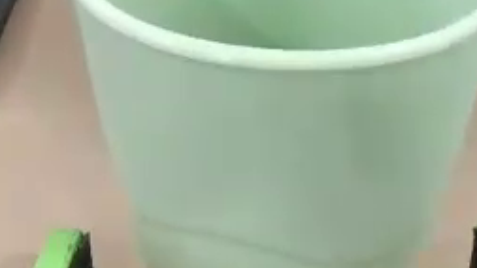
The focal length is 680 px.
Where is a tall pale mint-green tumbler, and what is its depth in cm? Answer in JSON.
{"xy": [289, 25], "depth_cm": 17.5}
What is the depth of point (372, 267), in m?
0.131
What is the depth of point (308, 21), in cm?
17.3
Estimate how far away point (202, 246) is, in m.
0.124
